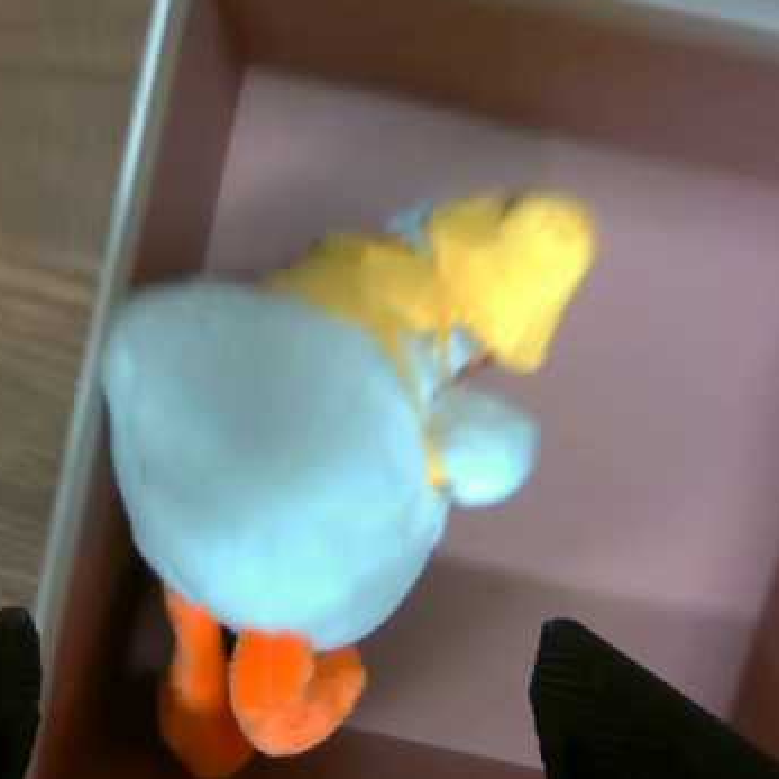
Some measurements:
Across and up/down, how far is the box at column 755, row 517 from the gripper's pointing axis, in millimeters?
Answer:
right by 139 mm, then down by 57 mm
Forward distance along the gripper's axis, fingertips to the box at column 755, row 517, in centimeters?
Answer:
10.6 cm
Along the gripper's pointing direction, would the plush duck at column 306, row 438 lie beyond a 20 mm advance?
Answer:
yes
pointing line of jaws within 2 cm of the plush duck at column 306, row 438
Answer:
yes
